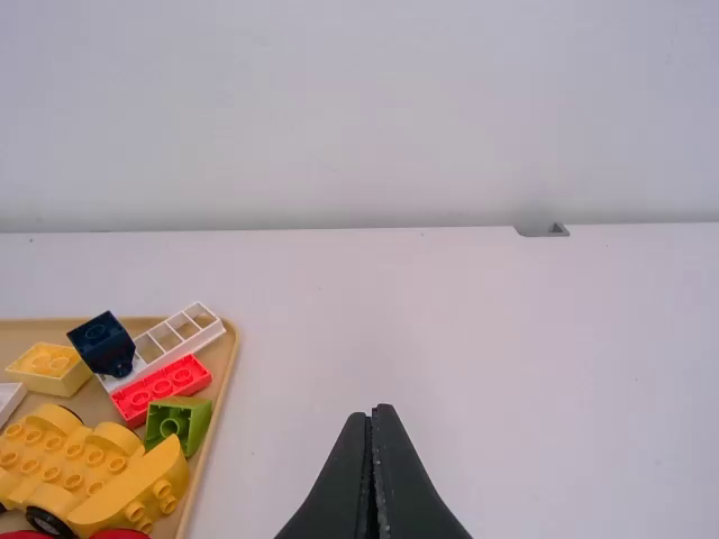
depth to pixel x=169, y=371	33.5 cm
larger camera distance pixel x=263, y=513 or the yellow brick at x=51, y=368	the yellow brick at x=51, y=368
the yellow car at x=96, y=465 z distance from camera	25.5 cm
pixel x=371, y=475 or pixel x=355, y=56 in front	pixel x=371, y=475
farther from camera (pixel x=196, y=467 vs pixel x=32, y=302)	pixel x=32, y=302
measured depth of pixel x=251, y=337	39.2 cm
